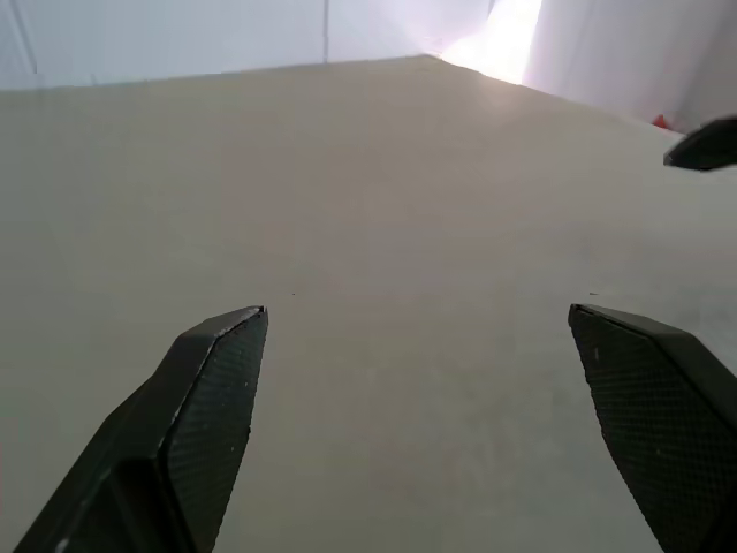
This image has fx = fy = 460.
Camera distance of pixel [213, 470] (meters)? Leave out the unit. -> 0.071
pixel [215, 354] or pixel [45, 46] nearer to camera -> pixel [215, 354]
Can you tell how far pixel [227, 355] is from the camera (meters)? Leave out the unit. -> 0.079
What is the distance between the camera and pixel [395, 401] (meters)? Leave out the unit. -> 0.196
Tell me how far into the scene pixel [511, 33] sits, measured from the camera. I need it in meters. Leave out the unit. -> 0.868
